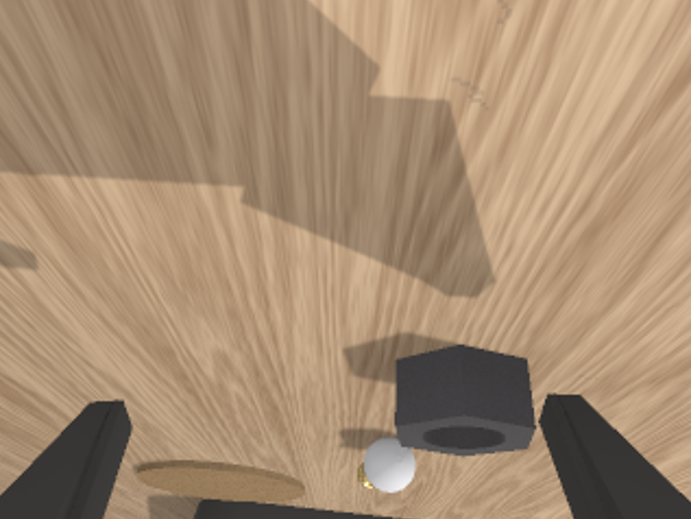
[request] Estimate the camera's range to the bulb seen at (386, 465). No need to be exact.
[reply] 9 inches
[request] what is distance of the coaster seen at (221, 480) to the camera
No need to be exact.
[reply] 13 inches
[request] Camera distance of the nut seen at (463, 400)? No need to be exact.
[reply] 6 inches
